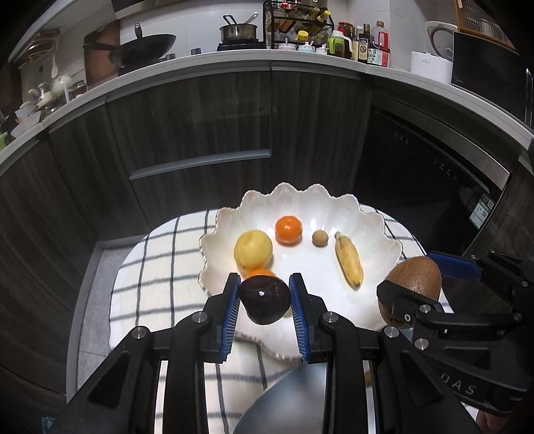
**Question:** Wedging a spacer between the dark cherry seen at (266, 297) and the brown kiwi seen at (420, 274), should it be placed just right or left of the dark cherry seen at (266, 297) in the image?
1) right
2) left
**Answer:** 1) right

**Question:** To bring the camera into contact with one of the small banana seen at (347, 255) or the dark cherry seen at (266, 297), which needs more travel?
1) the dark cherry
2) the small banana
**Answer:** 2) the small banana

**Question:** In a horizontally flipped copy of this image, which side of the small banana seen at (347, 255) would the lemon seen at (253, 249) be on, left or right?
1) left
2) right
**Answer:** 2) right

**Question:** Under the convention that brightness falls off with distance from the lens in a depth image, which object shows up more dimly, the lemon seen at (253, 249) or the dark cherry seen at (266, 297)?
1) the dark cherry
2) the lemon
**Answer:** 2) the lemon

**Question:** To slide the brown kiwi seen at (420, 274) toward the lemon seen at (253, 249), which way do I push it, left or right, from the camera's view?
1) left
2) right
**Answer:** 1) left

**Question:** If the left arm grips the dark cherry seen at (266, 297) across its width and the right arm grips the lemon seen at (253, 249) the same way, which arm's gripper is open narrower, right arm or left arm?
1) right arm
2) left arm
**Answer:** 2) left arm

